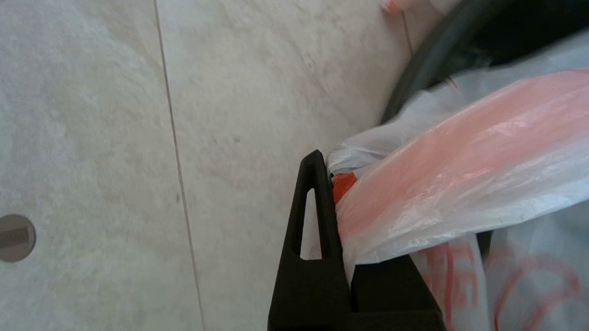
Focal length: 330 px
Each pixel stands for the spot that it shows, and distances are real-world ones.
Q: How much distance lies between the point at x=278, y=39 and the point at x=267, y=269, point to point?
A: approximately 28.0 centimeters
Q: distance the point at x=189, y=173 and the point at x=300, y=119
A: approximately 14.9 centimeters
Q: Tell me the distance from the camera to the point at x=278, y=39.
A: approximately 41.0 centimeters
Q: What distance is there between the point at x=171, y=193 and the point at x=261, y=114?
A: approximately 14.5 centimeters
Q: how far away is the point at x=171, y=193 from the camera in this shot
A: approximately 39.8 centimeters
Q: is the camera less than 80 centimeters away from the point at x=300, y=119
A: yes
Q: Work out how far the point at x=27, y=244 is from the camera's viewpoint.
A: approximately 40.6 centimeters
